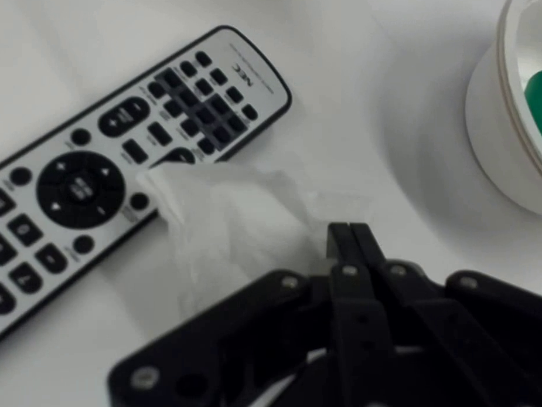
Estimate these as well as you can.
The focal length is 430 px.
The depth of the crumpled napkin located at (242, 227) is 17 cm.
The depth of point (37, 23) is 19 cm.
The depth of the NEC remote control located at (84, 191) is 16 cm.
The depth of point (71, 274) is 15 cm.
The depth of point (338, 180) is 22 cm.
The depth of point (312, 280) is 13 cm.
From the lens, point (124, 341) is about 17 cm away.
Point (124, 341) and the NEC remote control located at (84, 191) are 6 cm apart.
